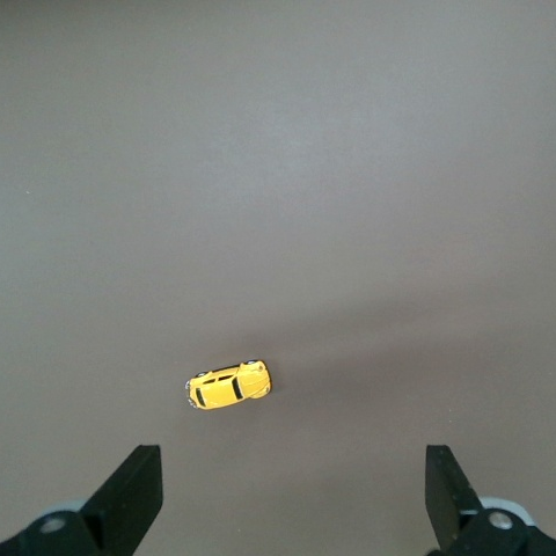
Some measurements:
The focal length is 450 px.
The gap from the gripper tips to the yellow beetle car is around 42.6 cm.
